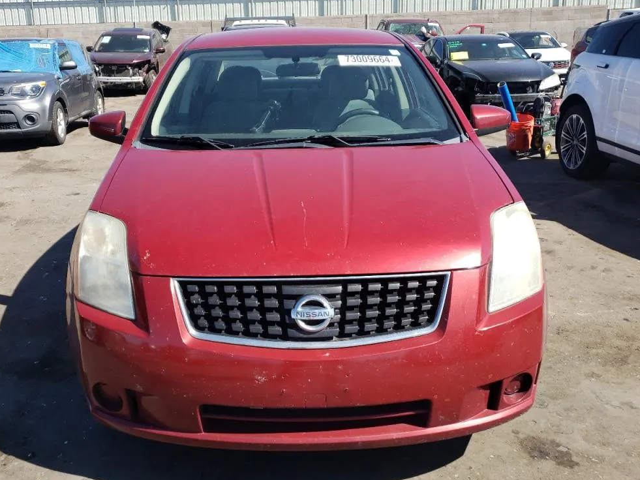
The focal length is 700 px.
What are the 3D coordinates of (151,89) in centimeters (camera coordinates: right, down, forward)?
(-92, -83, 381)

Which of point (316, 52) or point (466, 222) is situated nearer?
point (466, 222)

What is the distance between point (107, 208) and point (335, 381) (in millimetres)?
1187

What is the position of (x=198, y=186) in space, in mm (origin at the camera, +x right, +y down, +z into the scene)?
(-505, -220, 2886)

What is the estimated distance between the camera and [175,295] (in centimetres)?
241

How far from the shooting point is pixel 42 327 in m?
4.14

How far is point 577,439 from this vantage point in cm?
303

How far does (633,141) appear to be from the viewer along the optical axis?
6529 mm

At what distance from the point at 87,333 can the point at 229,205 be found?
28.0 inches

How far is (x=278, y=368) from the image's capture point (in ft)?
7.66

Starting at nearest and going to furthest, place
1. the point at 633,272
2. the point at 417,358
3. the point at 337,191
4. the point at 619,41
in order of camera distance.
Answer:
the point at 417,358
the point at 337,191
the point at 633,272
the point at 619,41

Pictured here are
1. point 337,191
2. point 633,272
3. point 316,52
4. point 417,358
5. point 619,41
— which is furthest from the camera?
point 619,41

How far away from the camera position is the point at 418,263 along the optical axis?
2.42m

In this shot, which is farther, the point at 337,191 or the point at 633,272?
the point at 633,272

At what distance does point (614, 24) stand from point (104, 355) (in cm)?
651

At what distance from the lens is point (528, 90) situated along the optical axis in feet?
36.4

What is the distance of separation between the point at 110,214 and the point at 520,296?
5.27 feet

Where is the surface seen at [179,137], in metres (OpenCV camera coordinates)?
(-0.70, -0.51, 3.47)

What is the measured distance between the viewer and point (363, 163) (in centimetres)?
311

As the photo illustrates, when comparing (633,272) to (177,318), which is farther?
(633,272)

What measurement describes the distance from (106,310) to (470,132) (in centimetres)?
198

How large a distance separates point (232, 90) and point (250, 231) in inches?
59.2

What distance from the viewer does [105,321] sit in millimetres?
2484
